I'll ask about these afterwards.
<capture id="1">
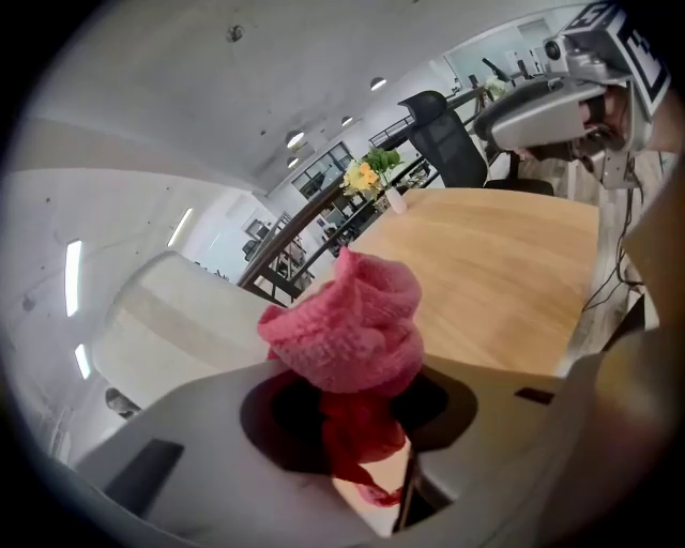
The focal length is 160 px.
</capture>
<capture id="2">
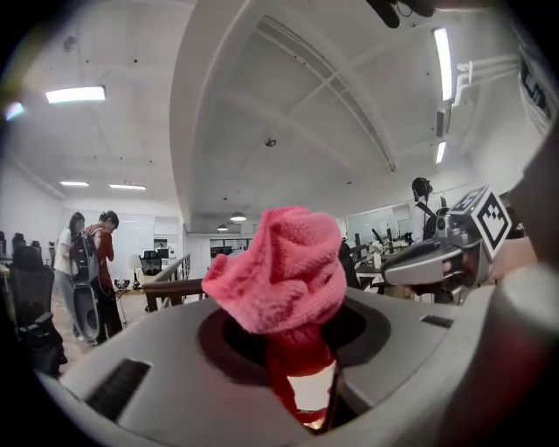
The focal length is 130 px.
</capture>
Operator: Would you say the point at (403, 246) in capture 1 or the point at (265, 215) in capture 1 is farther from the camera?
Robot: The point at (265, 215) in capture 1
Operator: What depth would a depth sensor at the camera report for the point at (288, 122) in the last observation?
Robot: 2.32 meters
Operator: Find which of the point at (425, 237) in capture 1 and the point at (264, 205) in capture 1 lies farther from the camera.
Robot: The point at (264, 205) in capture 1
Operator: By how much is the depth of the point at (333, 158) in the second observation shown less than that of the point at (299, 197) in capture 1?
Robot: 2.34 meters
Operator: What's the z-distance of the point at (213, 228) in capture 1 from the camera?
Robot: 3.73 meters
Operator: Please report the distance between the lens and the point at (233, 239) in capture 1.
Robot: 4.09 meters
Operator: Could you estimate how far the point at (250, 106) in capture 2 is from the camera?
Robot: 1.86 meters
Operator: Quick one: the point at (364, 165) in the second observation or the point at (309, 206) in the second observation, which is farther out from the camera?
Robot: The point at (309, 206) in the second observation
